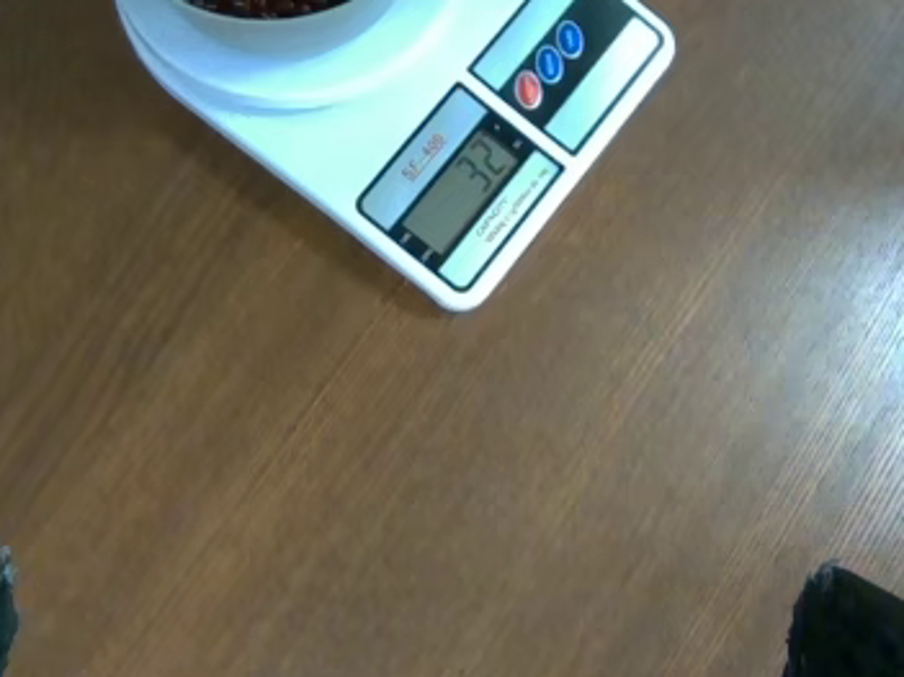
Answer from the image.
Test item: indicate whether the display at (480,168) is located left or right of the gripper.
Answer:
right
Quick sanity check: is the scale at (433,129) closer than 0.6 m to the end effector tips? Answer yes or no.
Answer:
yes
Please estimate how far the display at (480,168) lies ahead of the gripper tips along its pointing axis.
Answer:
around 25.3 cm
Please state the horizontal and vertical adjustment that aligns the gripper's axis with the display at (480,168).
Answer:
right 2.5 cm / down 2.4 cm
